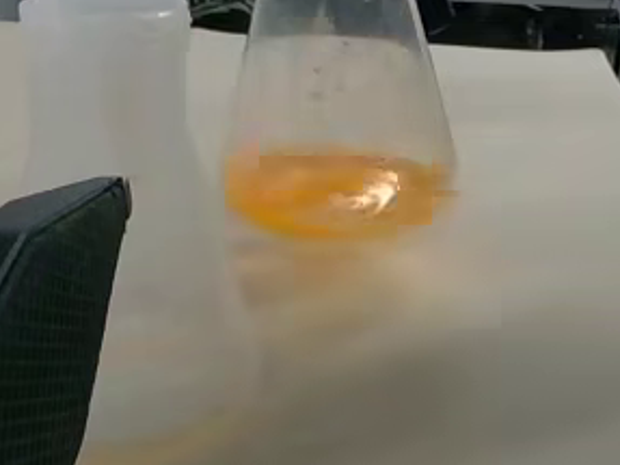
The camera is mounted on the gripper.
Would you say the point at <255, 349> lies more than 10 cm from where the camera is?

yes

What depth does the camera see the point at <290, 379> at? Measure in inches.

The point at <290, 379> sits about 11.4 in away.

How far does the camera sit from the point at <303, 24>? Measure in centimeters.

That's 33.8 cm.

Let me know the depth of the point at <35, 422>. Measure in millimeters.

75 mm from the camera.

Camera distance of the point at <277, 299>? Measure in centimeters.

The depth is 33.5 cm.

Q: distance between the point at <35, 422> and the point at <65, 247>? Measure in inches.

I get 0.6 in.

